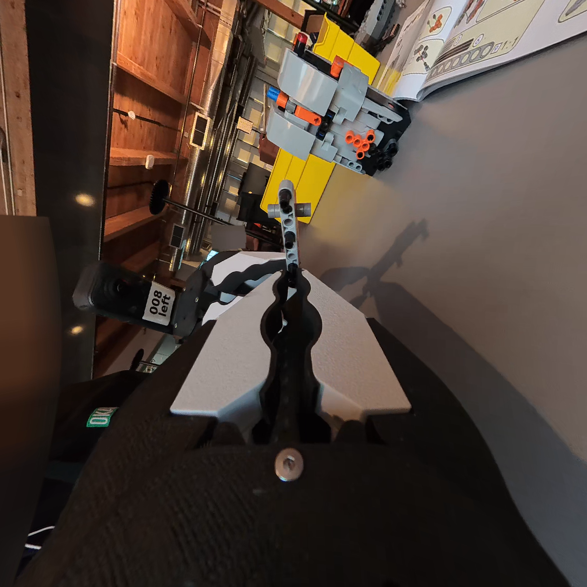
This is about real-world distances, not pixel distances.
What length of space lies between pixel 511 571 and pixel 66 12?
12.101 ft

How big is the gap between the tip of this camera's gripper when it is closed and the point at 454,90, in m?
0.169

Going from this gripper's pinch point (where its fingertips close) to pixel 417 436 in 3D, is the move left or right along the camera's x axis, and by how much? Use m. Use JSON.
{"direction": "right", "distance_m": 0.031}

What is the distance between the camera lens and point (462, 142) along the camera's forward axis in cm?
14.3

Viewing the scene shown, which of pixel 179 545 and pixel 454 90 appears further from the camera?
pixel 454 90

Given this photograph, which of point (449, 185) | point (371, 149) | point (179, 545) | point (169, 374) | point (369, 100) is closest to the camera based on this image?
point (179, 545)

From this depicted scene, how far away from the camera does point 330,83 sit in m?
0.183

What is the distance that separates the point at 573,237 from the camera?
3.11 inches

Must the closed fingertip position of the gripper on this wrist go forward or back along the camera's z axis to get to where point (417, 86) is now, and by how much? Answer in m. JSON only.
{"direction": "forward", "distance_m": 0.056}

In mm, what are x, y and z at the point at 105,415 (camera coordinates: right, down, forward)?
(-235, 153, 309)

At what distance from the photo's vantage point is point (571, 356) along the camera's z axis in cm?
7.0

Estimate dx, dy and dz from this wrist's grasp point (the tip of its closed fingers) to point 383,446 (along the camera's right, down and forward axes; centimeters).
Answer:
(2.1, 4.6, -10.0)

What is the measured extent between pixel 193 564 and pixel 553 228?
0.132 meters

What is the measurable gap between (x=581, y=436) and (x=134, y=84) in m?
5.928

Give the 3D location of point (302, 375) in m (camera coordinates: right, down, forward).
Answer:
(0.008, 0.072, 0.217)

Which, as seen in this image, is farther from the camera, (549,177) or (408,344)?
(408,344)

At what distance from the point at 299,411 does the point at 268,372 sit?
0.445 feet

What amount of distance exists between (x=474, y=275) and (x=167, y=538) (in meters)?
0.130

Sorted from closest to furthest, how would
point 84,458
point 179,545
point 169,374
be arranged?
point 179,545
point 169,374
point 84,458

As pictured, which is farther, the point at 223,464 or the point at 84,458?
the point at 84,458

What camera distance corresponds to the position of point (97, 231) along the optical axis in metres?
3.139

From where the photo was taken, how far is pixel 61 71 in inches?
87.06

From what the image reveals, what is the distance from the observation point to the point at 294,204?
0.399 ft

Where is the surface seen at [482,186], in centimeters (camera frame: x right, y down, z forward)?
(9.2, -5.2, 12.0)

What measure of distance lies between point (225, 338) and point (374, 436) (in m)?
0.055

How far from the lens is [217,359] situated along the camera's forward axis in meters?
0.079

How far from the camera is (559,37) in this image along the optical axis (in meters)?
0.104
